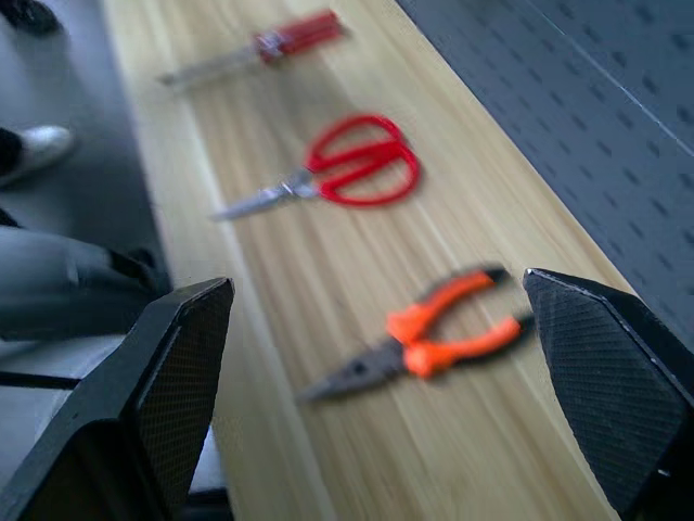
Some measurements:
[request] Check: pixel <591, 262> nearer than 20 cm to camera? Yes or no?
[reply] No
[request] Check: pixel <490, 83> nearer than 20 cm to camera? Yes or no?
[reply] No
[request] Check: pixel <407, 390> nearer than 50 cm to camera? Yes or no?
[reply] Yes
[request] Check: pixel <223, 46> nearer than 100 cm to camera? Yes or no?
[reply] Yes
